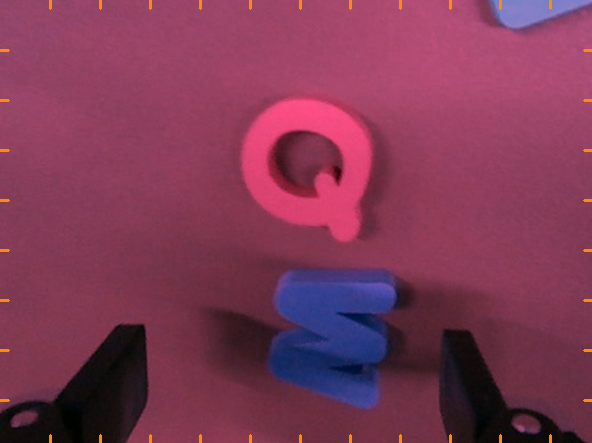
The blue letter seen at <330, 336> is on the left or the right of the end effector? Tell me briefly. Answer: Easy: right.
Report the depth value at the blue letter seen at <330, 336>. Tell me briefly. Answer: I'd say 0.160m.
